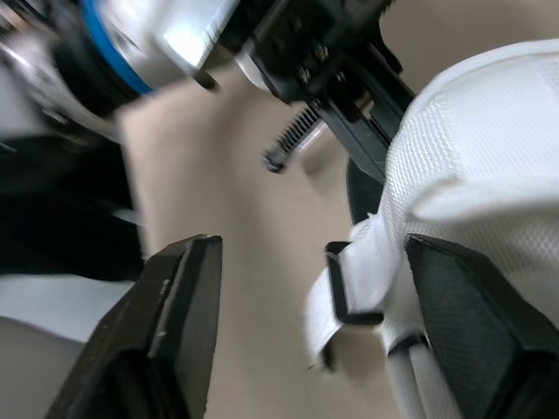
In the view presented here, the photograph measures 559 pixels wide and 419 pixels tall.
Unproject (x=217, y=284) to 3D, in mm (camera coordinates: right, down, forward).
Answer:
(-16, 19, 87)

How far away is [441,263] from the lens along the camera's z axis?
0.079 metres

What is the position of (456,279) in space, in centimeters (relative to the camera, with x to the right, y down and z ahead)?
(3.9, 1.5, 7.3)

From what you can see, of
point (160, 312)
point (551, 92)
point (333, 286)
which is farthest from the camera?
point (333, 286)

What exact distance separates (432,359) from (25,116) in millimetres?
228

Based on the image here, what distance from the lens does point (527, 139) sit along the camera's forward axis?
0.261ft

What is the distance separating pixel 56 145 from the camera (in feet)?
0.671

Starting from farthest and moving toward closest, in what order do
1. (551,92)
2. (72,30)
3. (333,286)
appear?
(72,30), (333,286), (551,92)

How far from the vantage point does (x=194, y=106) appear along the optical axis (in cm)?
27.0

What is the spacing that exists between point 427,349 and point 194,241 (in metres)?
0.067

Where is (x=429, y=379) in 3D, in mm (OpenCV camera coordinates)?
(39, 43, 85)

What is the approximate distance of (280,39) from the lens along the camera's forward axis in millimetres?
120

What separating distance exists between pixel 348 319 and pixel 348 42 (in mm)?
92

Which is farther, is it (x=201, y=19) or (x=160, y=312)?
(x=201, y=19)

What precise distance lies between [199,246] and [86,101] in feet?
0.525

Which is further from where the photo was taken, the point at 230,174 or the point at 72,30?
the point at 230,174

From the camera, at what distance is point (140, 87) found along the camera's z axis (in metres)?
0.192

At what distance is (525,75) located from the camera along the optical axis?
84mm

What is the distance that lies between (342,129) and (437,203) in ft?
0.171

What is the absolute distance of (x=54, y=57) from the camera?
0.180 meters

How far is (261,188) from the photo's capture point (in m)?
0.204

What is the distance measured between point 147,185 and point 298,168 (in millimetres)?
159

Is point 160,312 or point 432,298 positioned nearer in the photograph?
point 160,312
